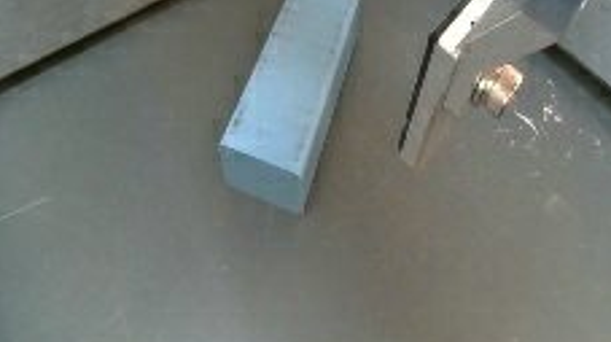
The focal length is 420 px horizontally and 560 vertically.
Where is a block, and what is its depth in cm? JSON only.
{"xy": [270, 146], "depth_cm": 18.7}
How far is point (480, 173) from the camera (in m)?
0.21
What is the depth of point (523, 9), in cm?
9.3
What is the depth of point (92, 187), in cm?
21.0
